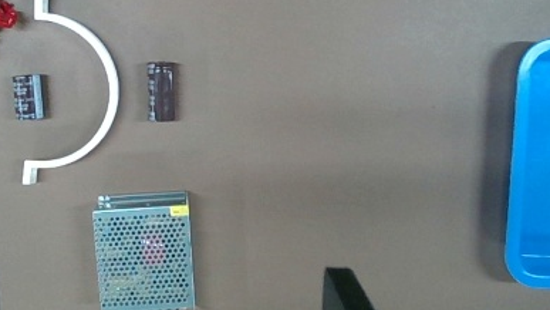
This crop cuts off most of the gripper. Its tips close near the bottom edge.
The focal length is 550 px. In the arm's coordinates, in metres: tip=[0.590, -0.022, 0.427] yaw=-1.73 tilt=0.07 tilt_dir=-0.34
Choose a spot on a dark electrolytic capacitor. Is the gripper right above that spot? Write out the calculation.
Dark electrolytic capacitor: at (159, 71)
Where the gripper would land: (181, 140)
Offset right in the image ~ -0.020 m
Offset up in the image ~ 0.074 m
Image right, in the arm's axes = (cos(yaw), sin(yaw)) = (cos(-1.73), sin(-1.73)) = (-0.159, -0.987)
Image up, in the arm's axes = (-sin(yaw), cos(yaw)) = (0.987, -0.159)
Move = offset right * image right + offset up * image up = -0.020 * (-0.159, -0.987) + 0.074 * (0.987, -0.159) = (0.076, 0.008) m
New position = tip + move = (0.590, -0.022) + (0.076, 0.008) = (0.666, -0.014) m
Length of the move = sqrt(0.076**2 + 0.008**2) = 0.076 m
Lined up (within 0.02 m)? 0.076 >= 0.02, so no
